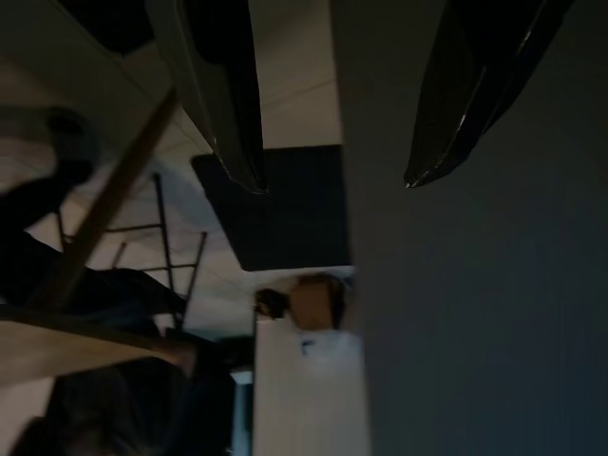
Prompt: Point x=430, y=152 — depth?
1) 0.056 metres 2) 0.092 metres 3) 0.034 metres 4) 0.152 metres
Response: 2)

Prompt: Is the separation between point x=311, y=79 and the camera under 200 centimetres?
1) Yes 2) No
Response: 1)

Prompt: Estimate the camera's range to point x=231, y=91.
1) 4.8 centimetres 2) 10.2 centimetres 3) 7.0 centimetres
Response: 3)

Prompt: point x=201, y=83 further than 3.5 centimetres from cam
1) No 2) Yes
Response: 2)

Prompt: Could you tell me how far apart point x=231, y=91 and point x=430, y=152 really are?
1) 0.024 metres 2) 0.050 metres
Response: 2)

